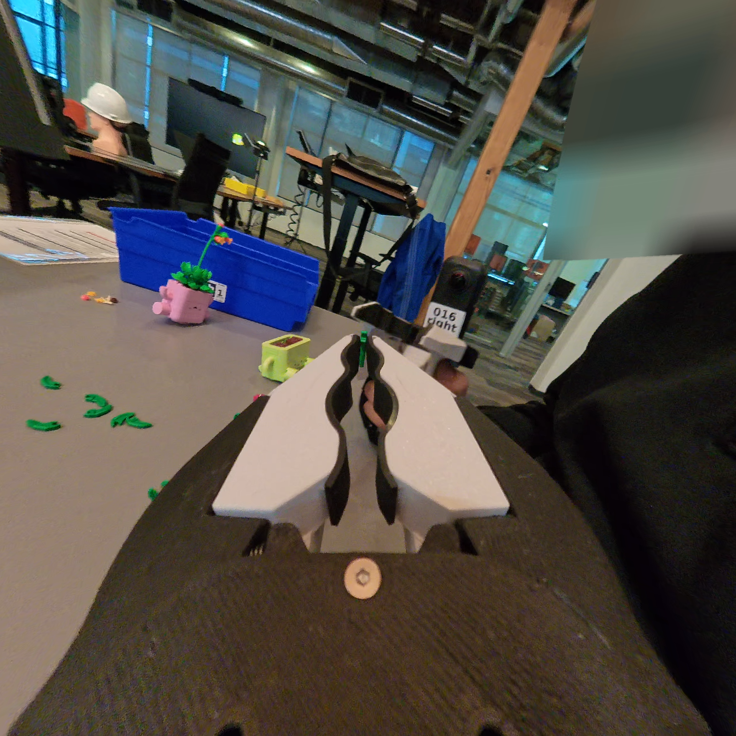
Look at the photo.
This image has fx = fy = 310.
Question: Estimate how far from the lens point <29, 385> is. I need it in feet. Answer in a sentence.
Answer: It's about 0.8 feet away.

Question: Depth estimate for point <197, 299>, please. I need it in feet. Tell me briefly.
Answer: Roughly 1.3 feet from the viewpoint.

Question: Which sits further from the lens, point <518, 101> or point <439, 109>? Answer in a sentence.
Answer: It's point <439, 109>.

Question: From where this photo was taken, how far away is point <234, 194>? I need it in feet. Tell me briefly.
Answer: Looks like 11.1 feet.

